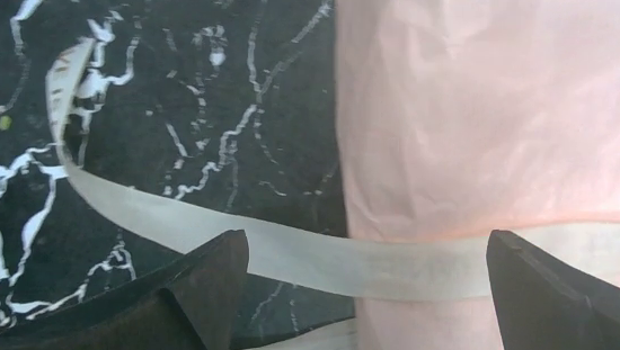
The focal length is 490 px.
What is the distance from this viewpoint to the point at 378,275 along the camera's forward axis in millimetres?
194

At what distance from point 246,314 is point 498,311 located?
151 millimetres

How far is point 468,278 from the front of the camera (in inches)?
7.22

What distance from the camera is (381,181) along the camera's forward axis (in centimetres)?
18.2

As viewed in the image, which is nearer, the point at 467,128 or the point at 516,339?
the point at 516,339

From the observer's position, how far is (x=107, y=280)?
0.857ft

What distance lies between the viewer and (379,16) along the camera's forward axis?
0.553ft

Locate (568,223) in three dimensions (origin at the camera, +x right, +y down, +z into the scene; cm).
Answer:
(10.0, 1.9, 17.8)

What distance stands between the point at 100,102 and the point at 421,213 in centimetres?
16.7

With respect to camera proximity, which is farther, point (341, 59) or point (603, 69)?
point (341, 59)

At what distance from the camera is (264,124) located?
0.239 m

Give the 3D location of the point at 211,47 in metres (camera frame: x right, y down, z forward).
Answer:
(-0.046, -0.060, 0.240)

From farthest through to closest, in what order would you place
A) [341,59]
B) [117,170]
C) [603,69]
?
[117,170]
[341,59]
[603,69]

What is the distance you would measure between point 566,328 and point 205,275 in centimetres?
7.8

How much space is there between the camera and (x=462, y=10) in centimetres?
15.4

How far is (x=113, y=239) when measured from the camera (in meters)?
0.258

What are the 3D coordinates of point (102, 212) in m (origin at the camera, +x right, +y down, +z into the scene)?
(-0.102, 0.019, 0.257)

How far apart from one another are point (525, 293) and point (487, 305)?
89 millimetres

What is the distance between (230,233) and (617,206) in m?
0.147

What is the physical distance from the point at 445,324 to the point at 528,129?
0.275 ft

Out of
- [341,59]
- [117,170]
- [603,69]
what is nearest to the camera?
[603,69]

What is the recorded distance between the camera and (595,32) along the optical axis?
0.161 meters
